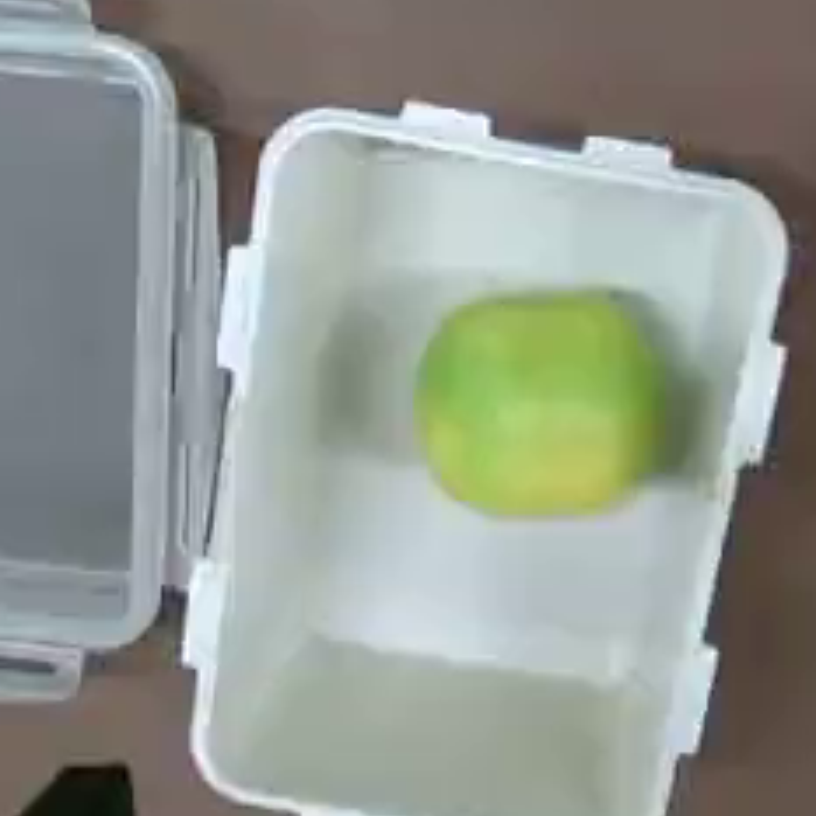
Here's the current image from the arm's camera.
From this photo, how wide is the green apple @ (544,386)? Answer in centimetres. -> 7.4 centimetres
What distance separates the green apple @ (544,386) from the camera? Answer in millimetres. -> 399 millimetres
